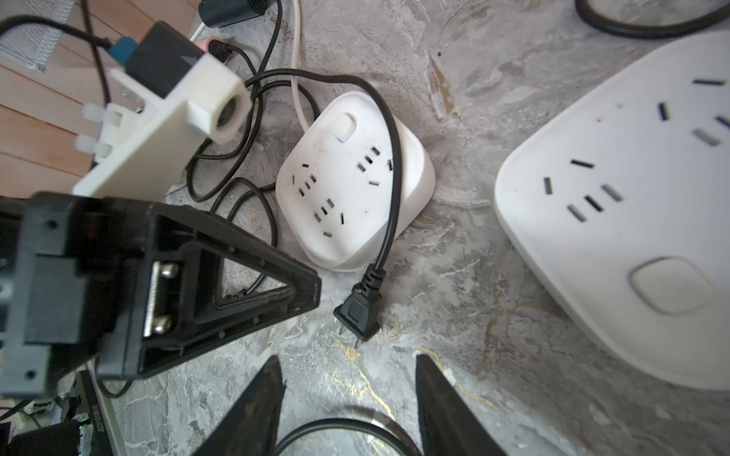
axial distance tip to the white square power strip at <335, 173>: 103 millimeters
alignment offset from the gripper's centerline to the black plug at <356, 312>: 2 millimeters to the right, 26 millimeters down
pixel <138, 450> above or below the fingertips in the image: below
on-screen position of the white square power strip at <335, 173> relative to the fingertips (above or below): above
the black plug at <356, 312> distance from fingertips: 60 millimeters
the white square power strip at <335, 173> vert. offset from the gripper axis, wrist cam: 41 millimeters up
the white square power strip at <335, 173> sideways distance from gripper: 11 millimeters to the left
